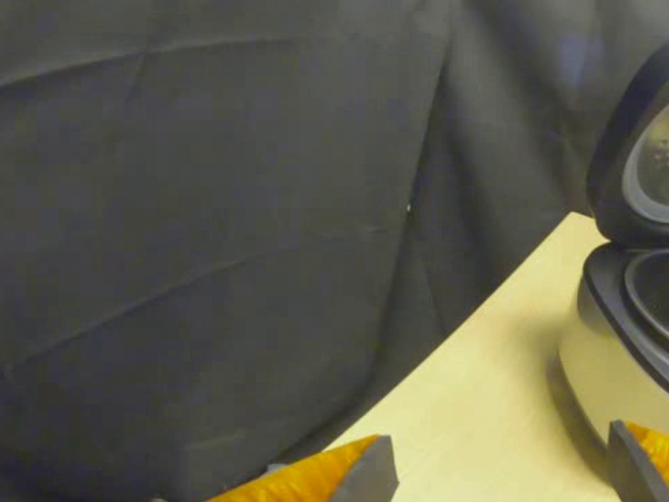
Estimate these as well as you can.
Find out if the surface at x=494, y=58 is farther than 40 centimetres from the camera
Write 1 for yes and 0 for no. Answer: 1
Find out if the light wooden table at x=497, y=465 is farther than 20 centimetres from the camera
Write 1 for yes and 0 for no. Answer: 1
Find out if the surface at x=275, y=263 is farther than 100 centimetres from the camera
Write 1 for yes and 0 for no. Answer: 0
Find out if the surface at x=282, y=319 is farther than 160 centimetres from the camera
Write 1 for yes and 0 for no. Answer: 0
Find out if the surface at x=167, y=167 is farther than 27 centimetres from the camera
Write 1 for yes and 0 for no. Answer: 1
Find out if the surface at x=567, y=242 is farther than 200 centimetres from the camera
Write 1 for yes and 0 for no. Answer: 0
